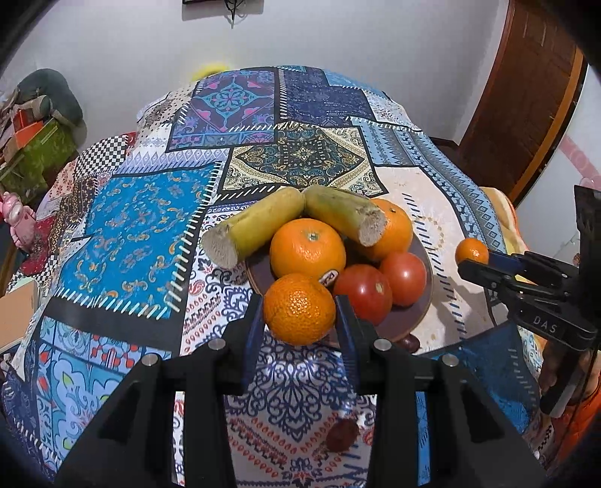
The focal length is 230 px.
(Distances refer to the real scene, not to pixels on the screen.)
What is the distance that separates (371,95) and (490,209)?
400mm

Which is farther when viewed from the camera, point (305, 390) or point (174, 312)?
point (174, 312)

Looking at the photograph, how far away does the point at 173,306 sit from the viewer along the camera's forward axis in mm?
175

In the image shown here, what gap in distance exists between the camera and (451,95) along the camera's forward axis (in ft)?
4.404

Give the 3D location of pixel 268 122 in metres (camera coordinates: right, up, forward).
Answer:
(-0.062, 0.223, 0.386)

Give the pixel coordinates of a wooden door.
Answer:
[526, 94]

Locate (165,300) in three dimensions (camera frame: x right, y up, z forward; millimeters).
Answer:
(-122, -52, 177)

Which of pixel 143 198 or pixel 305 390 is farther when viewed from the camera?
pixel 143 198

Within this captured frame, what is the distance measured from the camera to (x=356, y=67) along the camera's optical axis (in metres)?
1.102

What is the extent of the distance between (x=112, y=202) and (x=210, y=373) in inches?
15.04

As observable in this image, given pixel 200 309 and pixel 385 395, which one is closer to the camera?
pixel 385 395

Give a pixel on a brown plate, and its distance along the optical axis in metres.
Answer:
(423, 300), 0.197 metres

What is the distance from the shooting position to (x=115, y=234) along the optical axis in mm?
216

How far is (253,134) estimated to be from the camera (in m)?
0.373

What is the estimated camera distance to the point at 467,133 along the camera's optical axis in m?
1.578

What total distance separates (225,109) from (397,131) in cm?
35.8

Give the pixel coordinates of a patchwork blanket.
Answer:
[142,225]

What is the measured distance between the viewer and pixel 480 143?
146.2 centimetres

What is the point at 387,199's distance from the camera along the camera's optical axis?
0.997ft

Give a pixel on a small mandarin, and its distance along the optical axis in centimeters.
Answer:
(299,309), 10.6 centimeters

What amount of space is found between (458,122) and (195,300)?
242.6 cm
